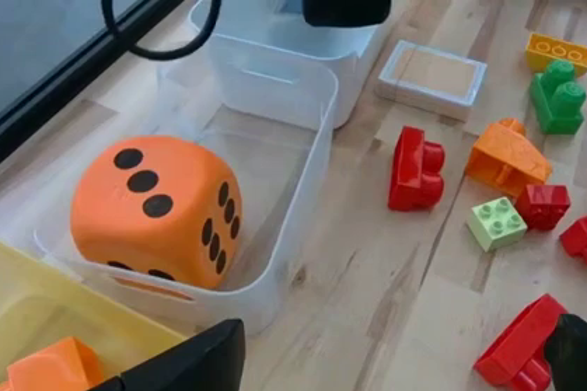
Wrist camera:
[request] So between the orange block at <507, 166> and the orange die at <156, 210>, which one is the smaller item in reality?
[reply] The orange block.
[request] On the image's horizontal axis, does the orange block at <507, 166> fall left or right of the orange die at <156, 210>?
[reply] Right.
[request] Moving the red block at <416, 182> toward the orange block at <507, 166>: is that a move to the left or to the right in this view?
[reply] Right.
